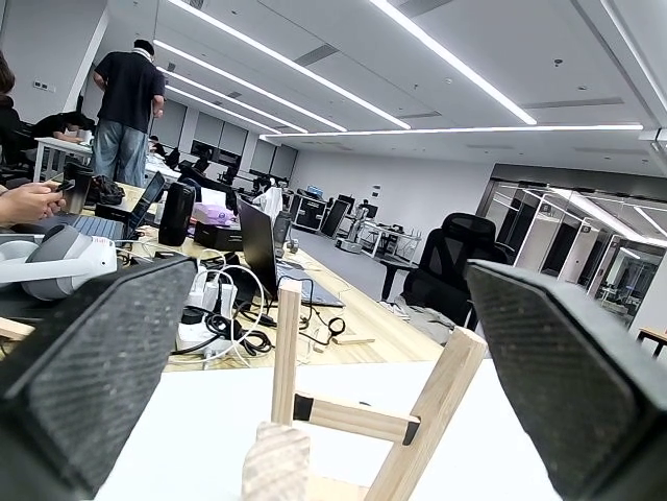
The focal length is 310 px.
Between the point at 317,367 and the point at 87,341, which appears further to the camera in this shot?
the point at 317,367

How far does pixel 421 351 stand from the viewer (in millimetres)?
845

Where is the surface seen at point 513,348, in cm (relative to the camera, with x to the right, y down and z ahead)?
(4.1, 2.0, 7.1)

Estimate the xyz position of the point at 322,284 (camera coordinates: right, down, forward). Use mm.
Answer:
(-37, 97, 1211)

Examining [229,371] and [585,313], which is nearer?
[585,313]

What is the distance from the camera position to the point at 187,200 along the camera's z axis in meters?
1.101

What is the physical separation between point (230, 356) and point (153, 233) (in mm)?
804

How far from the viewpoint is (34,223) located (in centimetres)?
84.0

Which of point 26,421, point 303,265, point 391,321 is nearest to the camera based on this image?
point 26,421

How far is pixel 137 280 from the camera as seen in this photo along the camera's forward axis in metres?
0.069

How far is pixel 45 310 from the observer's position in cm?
48.3

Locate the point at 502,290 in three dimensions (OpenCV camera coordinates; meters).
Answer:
(0.040, 0.007, 0.074)

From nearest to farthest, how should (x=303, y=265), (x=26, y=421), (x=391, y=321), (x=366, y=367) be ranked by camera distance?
(x=26, y=421), (x=366, y=367), (x=391, y=321), (x=303, y=265)

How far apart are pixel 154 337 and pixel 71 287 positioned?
0.558 m

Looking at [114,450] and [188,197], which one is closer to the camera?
[114,450]

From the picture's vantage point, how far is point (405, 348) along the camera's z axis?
0.838 m

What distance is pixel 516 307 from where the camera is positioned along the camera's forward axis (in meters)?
0.069

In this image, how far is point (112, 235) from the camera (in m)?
0.971

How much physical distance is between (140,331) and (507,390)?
0.278 ft

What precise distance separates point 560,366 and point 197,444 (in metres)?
0.412

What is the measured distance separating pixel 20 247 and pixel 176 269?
66.3 centimetres

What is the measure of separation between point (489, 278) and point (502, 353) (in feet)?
0.060

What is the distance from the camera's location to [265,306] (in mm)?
813
